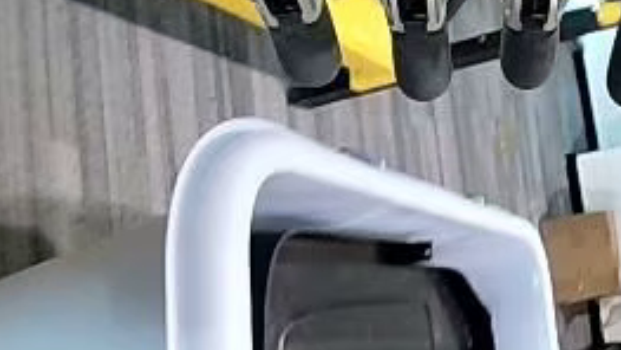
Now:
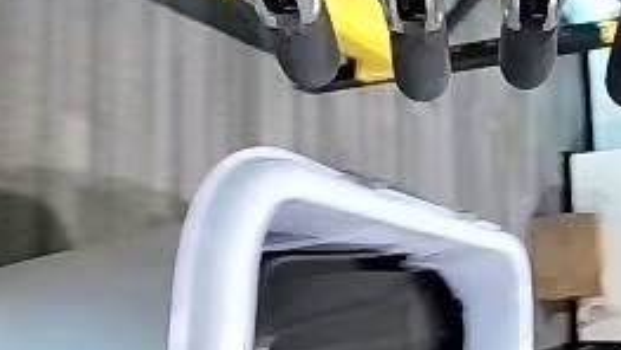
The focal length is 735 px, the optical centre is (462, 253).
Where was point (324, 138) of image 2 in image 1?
hidden
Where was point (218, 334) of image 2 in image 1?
[218, 313]
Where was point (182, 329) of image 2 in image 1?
[178, 311]
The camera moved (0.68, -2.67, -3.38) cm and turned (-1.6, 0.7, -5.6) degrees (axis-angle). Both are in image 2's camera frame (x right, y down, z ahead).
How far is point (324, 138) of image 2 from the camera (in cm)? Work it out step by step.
Match in image 1: hidden, so can't triangulate
Depth by eye ~ 114.8 cm
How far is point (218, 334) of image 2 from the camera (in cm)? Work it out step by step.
Match in image 1: (218, 313)
Lens distortion: small
Corrected for the turn = (218, 313) rotated by (1.6, -0.7, 5.6) degrees = (205, 268)
Disparity in y = 268 - 334 = -66 px
Pixels from centre = 268 - 253 = 15 px
Depth = (focal length * move down - pixels from centre * move ahead) / disparity = (735 * (-2.67) - 15 * (-3.38)) / (-66) = (-1962.45 - (-50.7)) / (-66) = -1911.75 / (-66) = 29.0 cm
